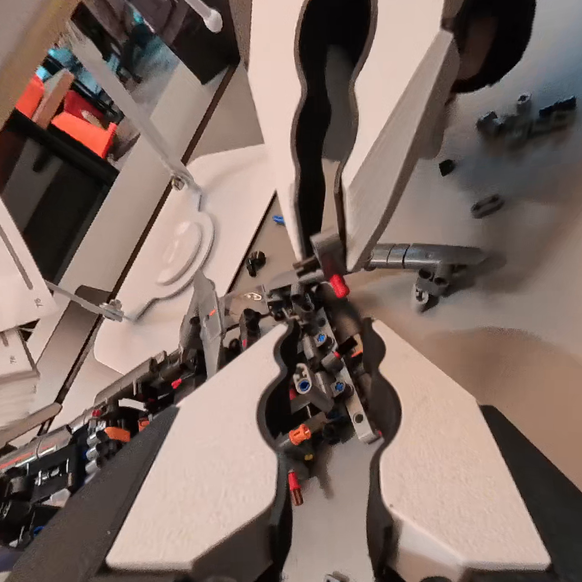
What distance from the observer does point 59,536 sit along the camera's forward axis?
0.210ft

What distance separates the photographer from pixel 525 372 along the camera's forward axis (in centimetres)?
15.8

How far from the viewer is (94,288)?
0.491 m

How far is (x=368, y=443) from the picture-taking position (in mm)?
185

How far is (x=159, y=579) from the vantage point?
0.056m

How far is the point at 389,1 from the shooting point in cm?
12.2

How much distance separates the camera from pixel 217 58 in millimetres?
534

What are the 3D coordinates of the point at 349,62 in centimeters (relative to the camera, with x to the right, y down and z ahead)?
(2.2, -7.7, 16.1)

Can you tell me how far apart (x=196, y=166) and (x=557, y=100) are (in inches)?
13.05

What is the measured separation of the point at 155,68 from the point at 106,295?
376.0 centimetres

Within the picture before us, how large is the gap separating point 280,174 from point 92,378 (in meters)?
0.332

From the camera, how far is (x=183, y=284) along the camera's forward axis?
1.153ft

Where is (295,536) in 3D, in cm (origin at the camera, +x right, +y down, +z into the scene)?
(0.2, 12.2, 18.4)

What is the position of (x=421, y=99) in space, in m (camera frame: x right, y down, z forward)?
(0.036, -0.049, 0.118)

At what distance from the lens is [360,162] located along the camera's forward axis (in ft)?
0.402
